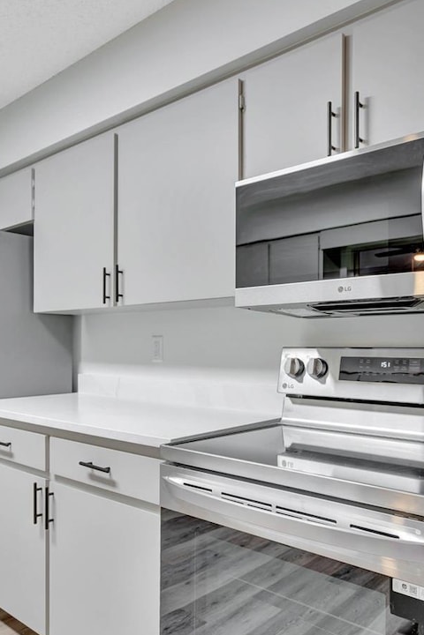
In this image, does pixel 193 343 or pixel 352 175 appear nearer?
pixel 352 175

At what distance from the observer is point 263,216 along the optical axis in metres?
1.56

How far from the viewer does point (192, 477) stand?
1369 mm

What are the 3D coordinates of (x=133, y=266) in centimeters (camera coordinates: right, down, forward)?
(-31, -20, 214)

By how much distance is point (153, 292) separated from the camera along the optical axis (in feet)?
6.71

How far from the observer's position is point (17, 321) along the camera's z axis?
2.72 m

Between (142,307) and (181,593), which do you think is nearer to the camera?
(181,593)

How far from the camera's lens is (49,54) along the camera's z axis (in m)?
2.39

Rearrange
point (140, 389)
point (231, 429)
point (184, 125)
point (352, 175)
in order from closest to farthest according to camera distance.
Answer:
point (352, 175) → point (231, 429) → point (184, 125) → point (140, 389)

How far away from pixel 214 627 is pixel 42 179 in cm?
212

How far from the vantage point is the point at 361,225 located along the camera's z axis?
1.36 m

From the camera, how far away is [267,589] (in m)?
1.21

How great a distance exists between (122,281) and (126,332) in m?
0.49

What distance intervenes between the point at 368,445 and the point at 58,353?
192 cm

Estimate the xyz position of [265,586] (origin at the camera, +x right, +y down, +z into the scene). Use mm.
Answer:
(122, 617, 1211)

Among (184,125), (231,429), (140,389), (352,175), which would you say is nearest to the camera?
(352,175)

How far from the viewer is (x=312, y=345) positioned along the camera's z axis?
1867mm

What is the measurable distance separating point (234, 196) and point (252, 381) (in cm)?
69

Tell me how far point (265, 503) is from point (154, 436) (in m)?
0.46

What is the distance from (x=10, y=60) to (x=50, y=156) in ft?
1.40

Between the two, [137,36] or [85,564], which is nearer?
[85,564]

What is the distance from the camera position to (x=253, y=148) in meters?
1.74

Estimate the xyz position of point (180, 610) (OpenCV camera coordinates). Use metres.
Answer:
(-0.08, 0.78, 1.41)
